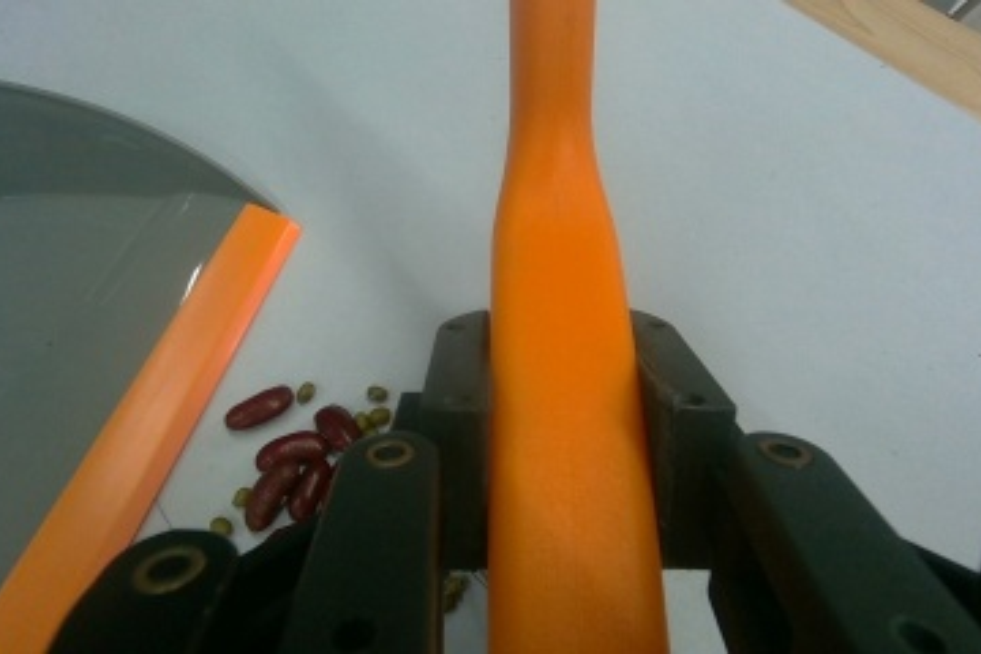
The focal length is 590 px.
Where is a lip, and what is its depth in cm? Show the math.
Location: (153, 437)
Edges: (106, 424), (170, 465)
Size in the image = √((170 − 106)² + (465 − 424)²) = 76 px
Physical size ≈ 1.9 cm
Depth = focal length × physical size / size in the image = 590 × 1.9 / 76 = 14.8 cm
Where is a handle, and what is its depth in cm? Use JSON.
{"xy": [562, 339], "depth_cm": 9.0}
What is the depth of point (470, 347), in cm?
9.5
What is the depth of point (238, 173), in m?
0.188
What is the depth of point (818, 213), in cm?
19.8
